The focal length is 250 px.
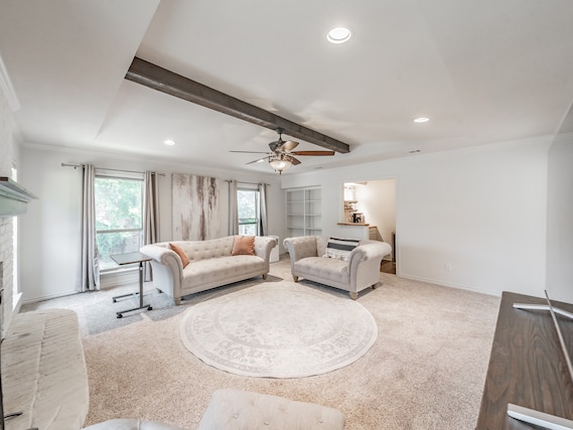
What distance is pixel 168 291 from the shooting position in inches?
140

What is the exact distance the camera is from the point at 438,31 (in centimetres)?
155

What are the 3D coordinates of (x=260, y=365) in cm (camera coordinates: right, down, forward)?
(-24, 133, 218)

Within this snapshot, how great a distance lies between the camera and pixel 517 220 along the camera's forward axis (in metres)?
3.80

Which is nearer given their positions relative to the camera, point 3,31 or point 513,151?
point 3,31

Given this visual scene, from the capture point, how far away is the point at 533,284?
3706 millimetres

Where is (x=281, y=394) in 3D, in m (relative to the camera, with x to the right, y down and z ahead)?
(-0.05, 1.34, 1.85)

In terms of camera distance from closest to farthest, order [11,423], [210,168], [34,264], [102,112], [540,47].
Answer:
[11,423], [540,47], [102,112], [34,264], [210,168]

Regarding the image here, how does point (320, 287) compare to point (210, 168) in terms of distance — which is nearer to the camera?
point (320, 287)

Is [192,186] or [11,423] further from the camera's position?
[192,186]

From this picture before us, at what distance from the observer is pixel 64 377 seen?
1533 millimetres

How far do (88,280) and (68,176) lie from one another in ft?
5.66

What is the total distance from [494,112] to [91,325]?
5146 mm

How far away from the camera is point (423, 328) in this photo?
288 centimetres

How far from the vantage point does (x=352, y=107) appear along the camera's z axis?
2.72m

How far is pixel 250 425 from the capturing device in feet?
3.65

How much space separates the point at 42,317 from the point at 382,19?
368 centimetres

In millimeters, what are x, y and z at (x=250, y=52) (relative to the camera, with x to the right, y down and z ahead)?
(-266, -1150, 1744)

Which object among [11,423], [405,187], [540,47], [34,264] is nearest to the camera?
[11,423]

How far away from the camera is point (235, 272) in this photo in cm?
422

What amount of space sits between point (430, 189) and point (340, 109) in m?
2.74

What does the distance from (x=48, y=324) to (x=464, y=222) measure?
5.57 metres

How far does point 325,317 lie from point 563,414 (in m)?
2.43
